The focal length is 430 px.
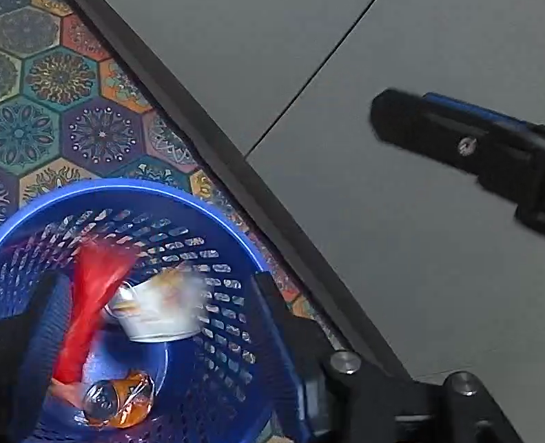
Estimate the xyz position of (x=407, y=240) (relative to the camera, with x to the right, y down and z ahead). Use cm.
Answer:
(15.6, 2.5, 46.6)

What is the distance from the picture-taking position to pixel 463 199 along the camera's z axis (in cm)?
39.3

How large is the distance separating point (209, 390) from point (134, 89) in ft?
1.64

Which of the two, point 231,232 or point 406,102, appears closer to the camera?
point 406,102

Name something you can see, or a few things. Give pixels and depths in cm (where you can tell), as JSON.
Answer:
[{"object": "blue plastic basket", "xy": [218, 387], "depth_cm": 38.8}, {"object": "red snack wrapper", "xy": [97, 294]}, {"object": "white paper wrapper", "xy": [162, 307]}]

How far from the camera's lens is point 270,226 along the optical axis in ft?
2.09

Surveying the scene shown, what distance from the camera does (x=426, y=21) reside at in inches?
12.48

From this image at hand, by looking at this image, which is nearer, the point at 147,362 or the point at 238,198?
the point at 147,362

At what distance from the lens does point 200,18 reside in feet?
1.55

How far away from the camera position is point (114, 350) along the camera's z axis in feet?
1.53

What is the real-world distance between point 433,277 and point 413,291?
40mm

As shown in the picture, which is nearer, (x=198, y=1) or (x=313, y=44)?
(x=313, y=44)

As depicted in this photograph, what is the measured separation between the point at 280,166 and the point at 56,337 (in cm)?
44.9

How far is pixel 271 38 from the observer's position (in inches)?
16.89

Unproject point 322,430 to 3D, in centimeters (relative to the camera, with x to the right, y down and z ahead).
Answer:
(1.2, 4.0, 7.5)

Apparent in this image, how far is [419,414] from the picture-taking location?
0.259 feet

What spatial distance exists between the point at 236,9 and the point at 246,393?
39.5 centimetres

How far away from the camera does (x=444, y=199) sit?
1.334ft
